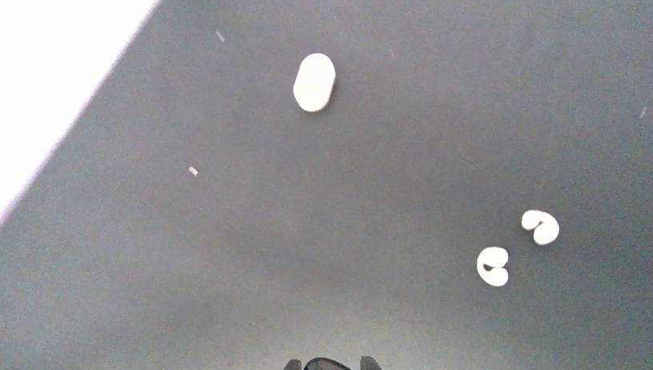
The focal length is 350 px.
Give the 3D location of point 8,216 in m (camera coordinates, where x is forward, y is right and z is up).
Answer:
(0.487, -0.460, -0.045)

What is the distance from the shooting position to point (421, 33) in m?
0.408

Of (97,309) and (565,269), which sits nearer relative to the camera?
(565,269)

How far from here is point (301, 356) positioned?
302 mm

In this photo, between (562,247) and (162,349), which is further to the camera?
(162,349)

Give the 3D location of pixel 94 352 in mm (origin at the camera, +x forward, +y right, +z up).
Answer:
(360, -248, -179)

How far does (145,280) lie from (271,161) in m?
0.193

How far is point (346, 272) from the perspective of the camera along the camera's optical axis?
321 mm

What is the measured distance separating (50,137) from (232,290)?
0.488 m

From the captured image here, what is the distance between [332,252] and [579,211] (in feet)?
0.709

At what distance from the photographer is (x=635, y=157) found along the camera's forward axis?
29.3 centimetres

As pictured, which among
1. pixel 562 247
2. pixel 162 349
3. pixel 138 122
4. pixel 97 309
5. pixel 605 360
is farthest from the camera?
pixel 138 122

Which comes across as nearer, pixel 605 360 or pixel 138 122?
pixel 605 360

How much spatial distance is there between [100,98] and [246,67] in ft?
0.840

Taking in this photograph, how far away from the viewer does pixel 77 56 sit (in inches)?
23.21

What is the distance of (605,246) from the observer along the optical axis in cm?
27.3

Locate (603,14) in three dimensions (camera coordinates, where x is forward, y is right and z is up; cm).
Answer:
(35.5, 28.5, 17.5)

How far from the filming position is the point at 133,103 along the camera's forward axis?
50.7 centimetres

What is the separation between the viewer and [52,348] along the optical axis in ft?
1.235

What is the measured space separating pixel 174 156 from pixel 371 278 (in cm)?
29.6

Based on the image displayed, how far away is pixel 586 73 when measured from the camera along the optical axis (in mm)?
334

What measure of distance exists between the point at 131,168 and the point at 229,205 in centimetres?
17.1

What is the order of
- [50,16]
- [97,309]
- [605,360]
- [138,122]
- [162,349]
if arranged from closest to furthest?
[605,360], [162,349], [97,309], [138,122], [50,16]
